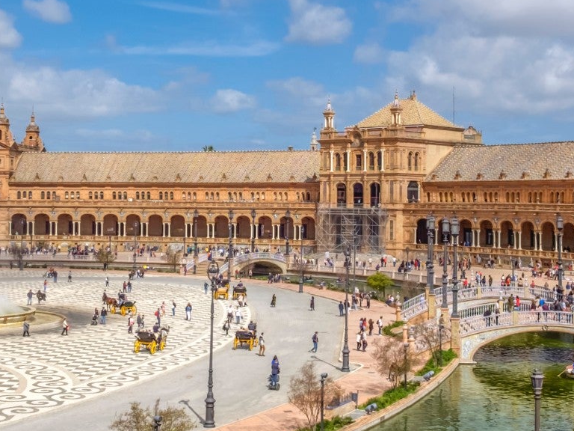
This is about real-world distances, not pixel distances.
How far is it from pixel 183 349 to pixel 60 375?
346 inches

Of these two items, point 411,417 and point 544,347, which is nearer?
point 411,417

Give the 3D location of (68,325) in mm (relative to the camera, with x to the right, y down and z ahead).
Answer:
(-12930, 6443, 62409)

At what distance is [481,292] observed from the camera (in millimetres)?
65552

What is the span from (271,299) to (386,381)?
2943 centimetres

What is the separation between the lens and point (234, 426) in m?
37.2

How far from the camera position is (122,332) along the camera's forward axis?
6080 cm

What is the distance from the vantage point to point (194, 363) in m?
49.9

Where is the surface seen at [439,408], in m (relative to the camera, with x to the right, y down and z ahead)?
(6.34, 8.02, 43.14)

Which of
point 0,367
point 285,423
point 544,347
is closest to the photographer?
point 285,423

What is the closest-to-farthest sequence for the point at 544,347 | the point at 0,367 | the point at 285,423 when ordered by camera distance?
the point at 285,423
the point at 0,367
the point at 544,347

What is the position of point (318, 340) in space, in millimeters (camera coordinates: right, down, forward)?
(1668, 6609, 55063)

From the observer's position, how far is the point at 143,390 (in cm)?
4328

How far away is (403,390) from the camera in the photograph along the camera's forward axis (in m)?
43.5

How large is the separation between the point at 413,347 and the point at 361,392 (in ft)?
34.2

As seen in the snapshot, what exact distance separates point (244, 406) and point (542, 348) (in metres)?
23.5

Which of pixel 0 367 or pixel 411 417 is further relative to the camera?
pixel 0 367

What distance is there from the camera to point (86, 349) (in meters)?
54.2

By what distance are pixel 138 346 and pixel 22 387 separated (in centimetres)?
1041

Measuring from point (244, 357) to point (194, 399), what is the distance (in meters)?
10.7

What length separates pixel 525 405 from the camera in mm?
44287

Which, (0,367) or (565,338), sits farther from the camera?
(565,338)

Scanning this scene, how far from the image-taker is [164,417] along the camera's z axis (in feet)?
98.0
